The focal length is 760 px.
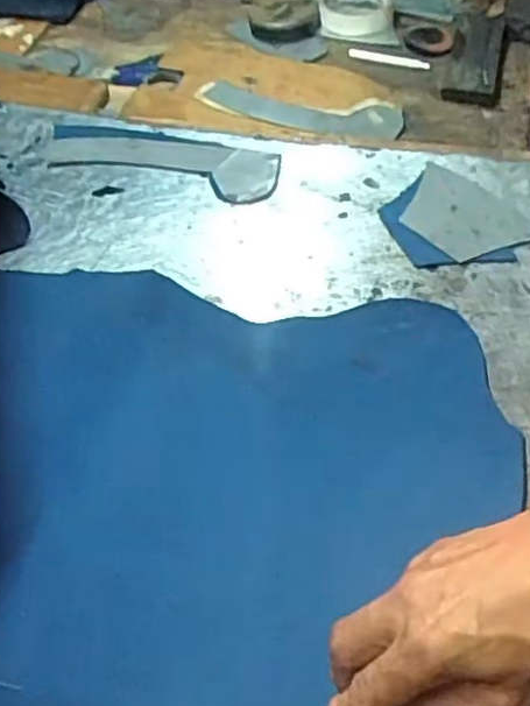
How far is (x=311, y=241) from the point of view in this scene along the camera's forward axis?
0.608 meters

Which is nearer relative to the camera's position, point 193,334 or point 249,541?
point 249,541

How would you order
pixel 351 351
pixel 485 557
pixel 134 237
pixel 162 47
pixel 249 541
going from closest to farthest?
pixel 485 557 → pixel 249 541 → pixel 351 351 → pixel 134 237 → pixel 162 47

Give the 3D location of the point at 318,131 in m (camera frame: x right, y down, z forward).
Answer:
(0.051, -0.212, 0.716)

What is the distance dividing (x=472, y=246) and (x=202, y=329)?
0.218 metres

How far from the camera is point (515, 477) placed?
1.503 feet

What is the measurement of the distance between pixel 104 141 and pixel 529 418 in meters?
0.458

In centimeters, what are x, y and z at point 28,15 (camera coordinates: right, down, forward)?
(-28.0, -40.0, 90.5)

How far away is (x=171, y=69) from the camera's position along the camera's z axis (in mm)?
809

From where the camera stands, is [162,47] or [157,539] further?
[162,47]

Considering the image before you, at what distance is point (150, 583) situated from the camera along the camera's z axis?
17.88 inches

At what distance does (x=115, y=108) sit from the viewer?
2.655 ft

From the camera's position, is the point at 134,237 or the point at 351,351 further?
the point at 134,237

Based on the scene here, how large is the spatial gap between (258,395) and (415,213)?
0.205 m

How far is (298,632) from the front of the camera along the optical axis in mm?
435

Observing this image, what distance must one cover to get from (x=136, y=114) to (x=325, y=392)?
0.399 metres

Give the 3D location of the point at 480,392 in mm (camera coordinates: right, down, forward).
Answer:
(145, 26, 501)

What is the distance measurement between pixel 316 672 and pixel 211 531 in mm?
105

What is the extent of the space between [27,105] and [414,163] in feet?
1.300

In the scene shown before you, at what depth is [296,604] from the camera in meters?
0.446

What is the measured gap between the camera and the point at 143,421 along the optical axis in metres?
0.513

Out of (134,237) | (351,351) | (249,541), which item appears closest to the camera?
(249,541)

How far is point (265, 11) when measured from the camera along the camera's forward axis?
85.7 centimetres
